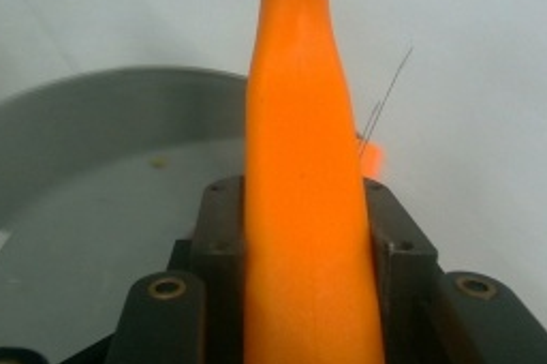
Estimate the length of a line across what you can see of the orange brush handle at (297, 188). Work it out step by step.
Actual size ≈ 2.2 cm
Opposite edges: (246, 188), (362, 188)
Size in pixels = 362 − 246 = 116 px
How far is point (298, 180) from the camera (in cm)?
9.0
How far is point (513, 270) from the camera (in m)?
0.147
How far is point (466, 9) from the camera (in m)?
0.206
